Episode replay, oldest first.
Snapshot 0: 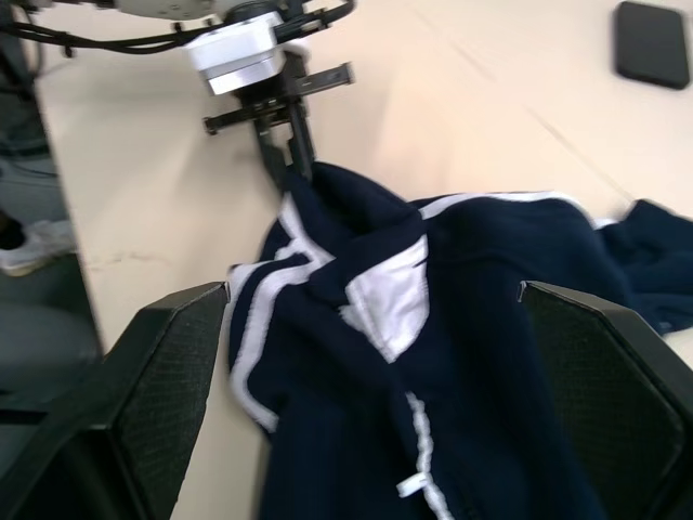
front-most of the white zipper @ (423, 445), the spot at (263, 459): white zipper @ (423, 445)
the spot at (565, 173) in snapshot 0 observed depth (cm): 34
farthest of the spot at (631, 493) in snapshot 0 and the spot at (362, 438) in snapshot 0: spot at (362, 438) in snapshot 0
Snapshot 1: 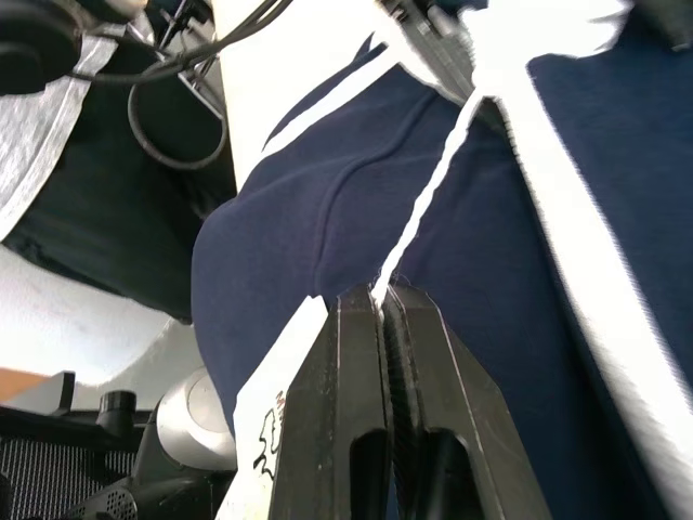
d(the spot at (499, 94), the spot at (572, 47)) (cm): 3
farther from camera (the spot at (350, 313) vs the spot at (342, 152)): spot at (342, 152)
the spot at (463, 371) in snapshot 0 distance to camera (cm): 21
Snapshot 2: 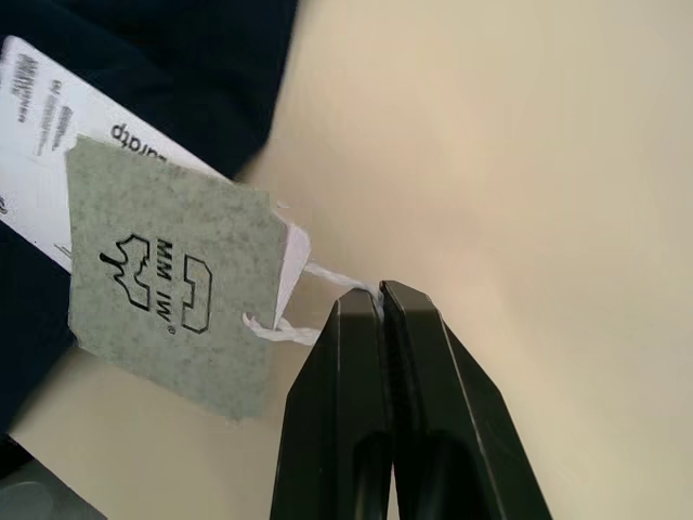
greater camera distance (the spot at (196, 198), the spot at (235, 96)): spot at (235, 96)
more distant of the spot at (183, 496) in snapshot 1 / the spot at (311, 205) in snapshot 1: spot at (183, 496) in snapshot 1
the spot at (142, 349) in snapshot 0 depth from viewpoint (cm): 6
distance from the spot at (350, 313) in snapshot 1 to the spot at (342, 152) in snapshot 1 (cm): 10
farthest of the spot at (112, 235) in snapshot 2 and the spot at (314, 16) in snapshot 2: spot at (314, 16) in snapshot 2
